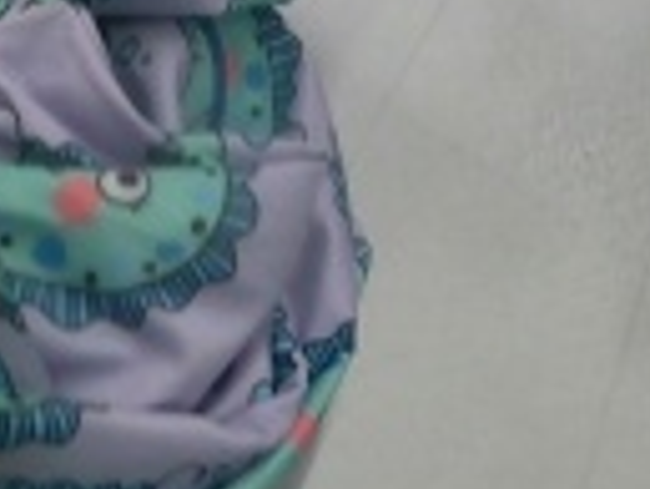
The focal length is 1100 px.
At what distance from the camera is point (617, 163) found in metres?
0.360

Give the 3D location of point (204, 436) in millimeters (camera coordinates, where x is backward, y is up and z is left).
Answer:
(-191, -33, 22)

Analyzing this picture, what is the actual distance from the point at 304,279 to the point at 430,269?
7.5cm

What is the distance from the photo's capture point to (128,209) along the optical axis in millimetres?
191

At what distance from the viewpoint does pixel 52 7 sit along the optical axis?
204 mm

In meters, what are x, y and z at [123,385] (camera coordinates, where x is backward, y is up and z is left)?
(-0.191, -0.025, 0.036)

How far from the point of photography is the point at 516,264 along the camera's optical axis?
0.318m

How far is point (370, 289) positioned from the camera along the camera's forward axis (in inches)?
11.50

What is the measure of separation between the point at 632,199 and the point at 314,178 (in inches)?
7.06

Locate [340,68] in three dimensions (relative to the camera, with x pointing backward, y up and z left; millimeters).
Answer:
(-333, 53, -3)

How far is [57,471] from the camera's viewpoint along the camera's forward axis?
175 mm

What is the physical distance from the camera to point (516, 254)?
1.051ft

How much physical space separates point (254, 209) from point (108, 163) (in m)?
0.029

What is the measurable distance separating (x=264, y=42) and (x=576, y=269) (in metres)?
0.124

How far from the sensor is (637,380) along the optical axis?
0.312m

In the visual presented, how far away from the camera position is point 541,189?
0.339 m

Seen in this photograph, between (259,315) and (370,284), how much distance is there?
0.095 m
